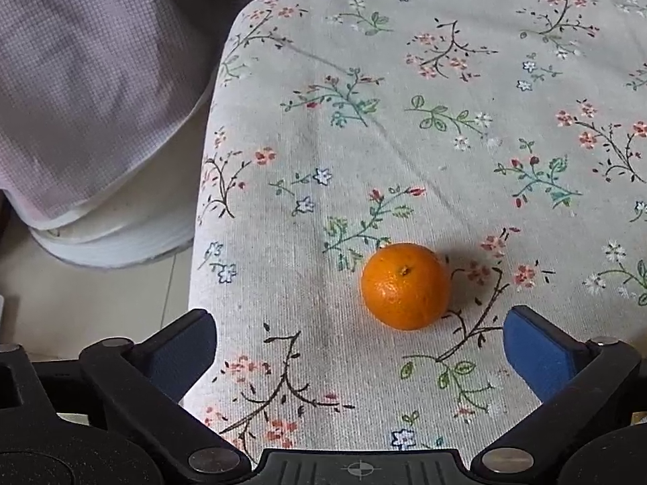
the desk at pixel (496, 78) camera distance = 10.9 inches
the lone orange at pixel (405, 286) est. width = 1.3 inches
distance from camera to the lone orange at pixel (405, 286) = 6.9 inches
